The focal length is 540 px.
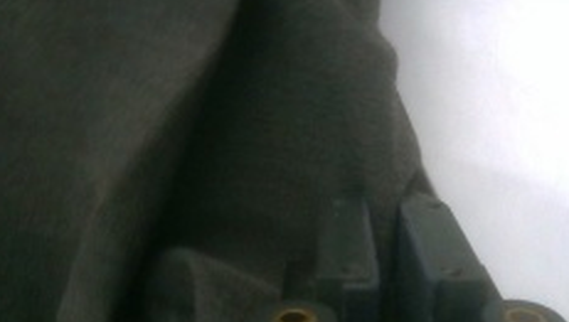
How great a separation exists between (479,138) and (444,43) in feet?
0.100

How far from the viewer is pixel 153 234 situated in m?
0.125

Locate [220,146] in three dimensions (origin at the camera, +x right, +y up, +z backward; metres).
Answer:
(-0.015, 0.003, -0.132)

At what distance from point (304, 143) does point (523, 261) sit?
0.063 meters

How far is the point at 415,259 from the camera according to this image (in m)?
0.080

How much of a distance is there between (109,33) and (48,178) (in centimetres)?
4.1

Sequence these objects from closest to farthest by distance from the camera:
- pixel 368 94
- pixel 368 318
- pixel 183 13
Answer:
pixel 368 318
pixel 368 94
pixel 183 13

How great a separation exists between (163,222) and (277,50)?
0.049 meters

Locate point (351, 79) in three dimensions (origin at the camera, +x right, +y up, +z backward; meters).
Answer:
(0.015, 0.018, -0.118)

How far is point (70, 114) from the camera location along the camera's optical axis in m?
0.141

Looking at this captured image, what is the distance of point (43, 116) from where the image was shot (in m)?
0.143

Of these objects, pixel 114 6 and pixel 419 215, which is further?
pixel 114 6

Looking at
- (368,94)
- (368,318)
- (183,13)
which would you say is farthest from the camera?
(183,13)

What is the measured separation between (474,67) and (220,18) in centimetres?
7.0

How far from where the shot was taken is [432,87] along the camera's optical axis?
0.148 meters

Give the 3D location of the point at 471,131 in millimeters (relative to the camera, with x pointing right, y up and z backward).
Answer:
(51, 8, -141)

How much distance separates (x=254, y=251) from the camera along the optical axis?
0.121 metres

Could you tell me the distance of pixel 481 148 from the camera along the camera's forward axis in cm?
13.9

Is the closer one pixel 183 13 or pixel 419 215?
pixel 419 215

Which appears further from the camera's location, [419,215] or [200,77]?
[200,77]

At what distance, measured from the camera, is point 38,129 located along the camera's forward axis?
142 mm

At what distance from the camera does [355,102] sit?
11.7 centimetres

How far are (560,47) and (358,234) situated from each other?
0.311 ft
